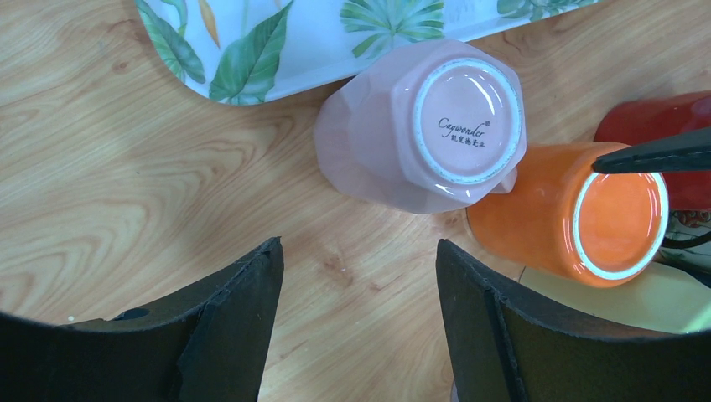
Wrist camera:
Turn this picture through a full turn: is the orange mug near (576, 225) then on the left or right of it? Right
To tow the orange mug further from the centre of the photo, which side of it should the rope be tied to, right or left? Right
